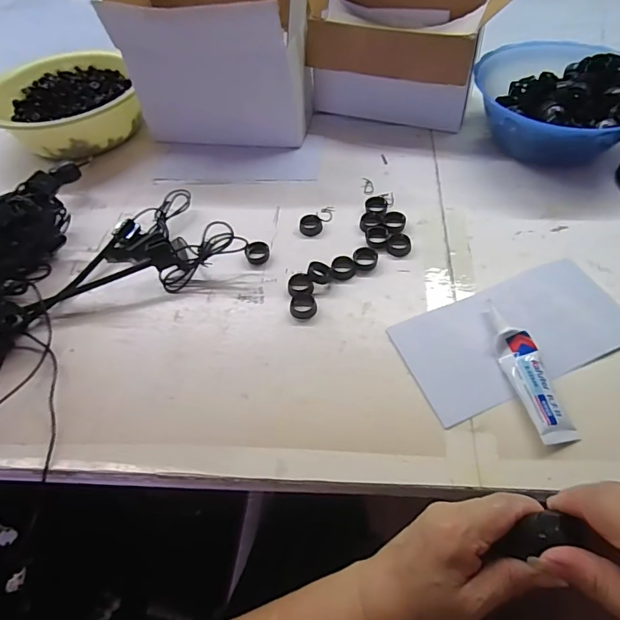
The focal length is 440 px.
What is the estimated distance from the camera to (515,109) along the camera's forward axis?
1.788 ft

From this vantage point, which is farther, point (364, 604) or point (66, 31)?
point (66, 31)

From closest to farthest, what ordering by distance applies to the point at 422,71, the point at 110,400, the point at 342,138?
the point at 110,400
the point at 422,71
the point at 342,138

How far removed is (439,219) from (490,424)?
0.268 meters

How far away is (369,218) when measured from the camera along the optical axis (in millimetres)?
544

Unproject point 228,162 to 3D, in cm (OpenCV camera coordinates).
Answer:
(-12.1, -22.0, 66.2)

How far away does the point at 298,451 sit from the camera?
386mm

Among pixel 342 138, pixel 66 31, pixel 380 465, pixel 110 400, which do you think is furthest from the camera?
pixel 66 31

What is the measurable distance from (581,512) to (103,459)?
371 millimetres

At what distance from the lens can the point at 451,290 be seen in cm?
47.4

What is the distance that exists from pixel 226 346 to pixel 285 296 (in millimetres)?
85

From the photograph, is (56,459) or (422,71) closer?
(56,459)

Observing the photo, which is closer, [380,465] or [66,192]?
[380,465]

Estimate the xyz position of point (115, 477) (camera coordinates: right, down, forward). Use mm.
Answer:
(-166, 144, 400)

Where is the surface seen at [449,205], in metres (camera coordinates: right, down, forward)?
(0.182, -0.136, 0.557)

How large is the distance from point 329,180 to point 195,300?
9.96 inches

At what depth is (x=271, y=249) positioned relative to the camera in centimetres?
54.0

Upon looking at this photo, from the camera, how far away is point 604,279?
46.1 centimetres

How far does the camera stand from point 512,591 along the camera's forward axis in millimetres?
252

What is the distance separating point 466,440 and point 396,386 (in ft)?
0.255

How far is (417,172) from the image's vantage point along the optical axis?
0.599 meters

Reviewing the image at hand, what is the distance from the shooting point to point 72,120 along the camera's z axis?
64.0cm

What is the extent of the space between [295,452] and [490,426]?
0.564 feet
